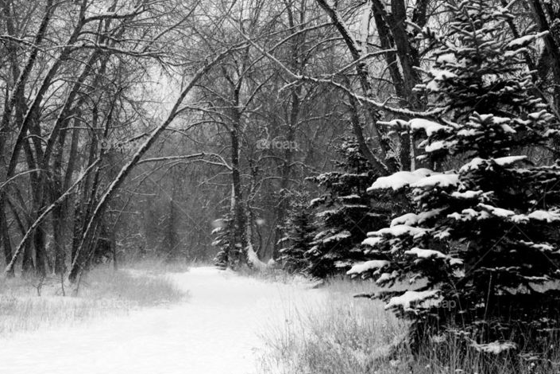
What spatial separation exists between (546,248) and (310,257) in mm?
12387

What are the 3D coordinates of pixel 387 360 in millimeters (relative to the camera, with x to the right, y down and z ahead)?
(1036, 1678, 4771)

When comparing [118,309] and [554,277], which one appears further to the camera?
[118,309]

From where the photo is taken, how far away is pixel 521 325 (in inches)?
180

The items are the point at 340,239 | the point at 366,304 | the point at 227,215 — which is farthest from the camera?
the point at 227,215

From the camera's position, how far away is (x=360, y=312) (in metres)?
7.44

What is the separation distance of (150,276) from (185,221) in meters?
31.3

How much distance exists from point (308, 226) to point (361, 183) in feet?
14.4

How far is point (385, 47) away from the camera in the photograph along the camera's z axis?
8.58m

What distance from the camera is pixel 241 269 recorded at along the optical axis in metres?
20.9

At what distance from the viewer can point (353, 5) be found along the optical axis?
982cm

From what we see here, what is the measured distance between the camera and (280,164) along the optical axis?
2554 centimetres

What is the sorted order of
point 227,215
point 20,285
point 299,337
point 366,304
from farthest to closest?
point 227,215, point 20,285, point 366,304, point 299,337

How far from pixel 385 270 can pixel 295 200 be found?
1924cm

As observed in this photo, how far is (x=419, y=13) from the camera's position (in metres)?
7.98

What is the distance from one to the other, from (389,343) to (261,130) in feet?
63.3

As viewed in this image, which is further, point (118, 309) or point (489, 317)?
point (118, 309)

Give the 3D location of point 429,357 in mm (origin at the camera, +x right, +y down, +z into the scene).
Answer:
(1381, 1575, 4575)

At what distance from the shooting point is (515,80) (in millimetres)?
4780

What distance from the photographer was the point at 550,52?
6795 millimetres

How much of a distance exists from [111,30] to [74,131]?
6.95 metres

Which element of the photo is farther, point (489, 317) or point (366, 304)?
point (366, 304)

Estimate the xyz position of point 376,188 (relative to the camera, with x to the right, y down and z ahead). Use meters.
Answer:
(0.97, 0.01, 4.81)
